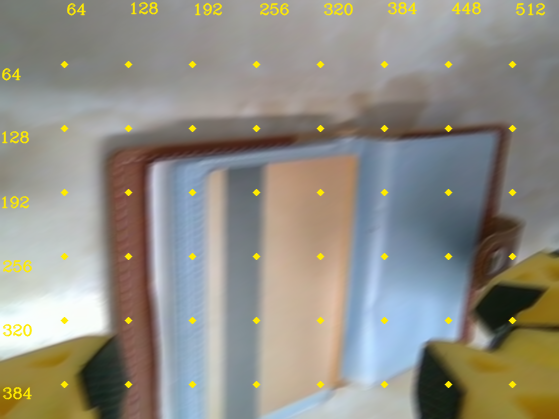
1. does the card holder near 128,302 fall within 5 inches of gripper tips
Yes.
